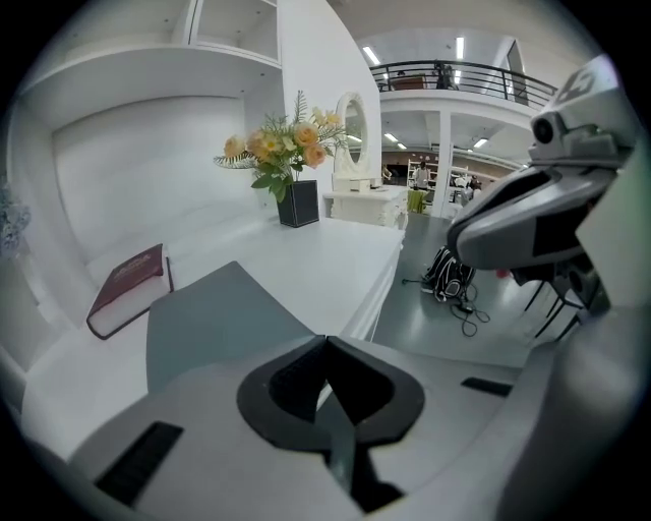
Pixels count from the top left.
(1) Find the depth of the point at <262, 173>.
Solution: 26.4 cm
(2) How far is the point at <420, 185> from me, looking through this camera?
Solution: 408.0 cm
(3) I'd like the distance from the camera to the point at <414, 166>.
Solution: 399.2 cm
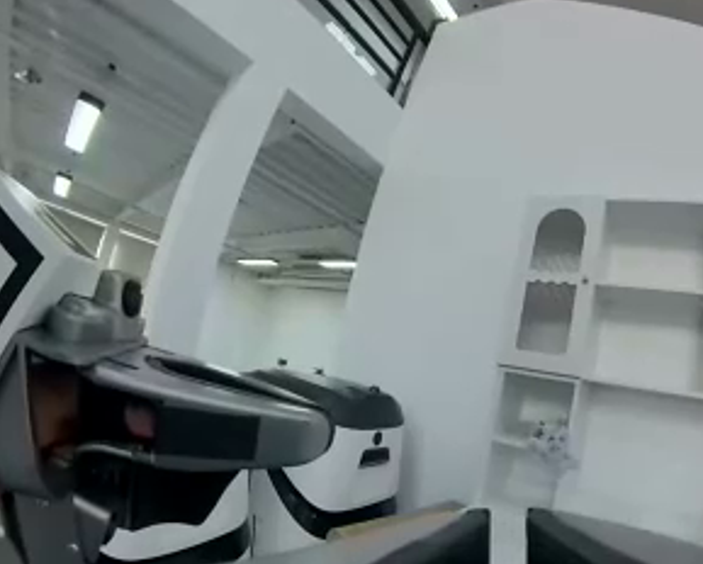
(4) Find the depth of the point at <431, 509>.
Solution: 124.4 cm
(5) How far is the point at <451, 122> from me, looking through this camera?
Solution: 207.6 cm
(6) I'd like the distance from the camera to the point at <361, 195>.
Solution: 326.0 cm
